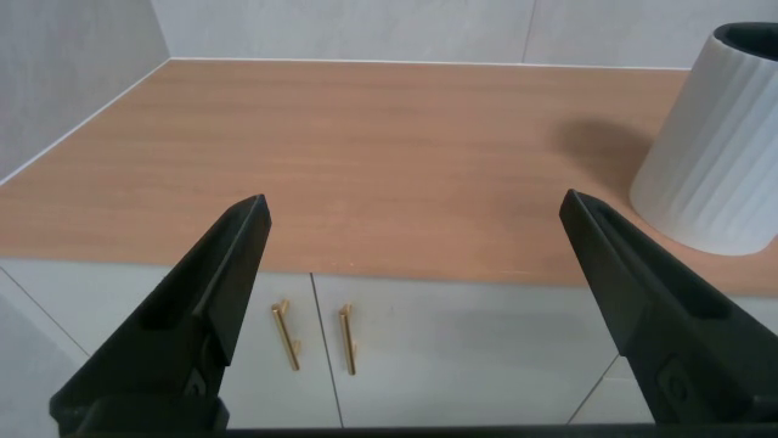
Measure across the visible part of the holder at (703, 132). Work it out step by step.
Actual size ≈ 20.8 cm
Edge pixels: (703, 48), (703, 251)
Size in pixels = 251 - 48 = 203 px
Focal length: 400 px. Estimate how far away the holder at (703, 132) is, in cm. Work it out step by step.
Depth = focal length * actual size / size in pixels = 400 * 20.8 / 203 = 41.0 cm
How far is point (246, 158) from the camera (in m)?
0.570
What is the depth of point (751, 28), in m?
0.398
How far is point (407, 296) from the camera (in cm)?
45.6
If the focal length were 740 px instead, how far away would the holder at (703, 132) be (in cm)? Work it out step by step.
Depth = focal length * actual size / size in pixels = 740 * 20.8 / 203 = 75.8 cm
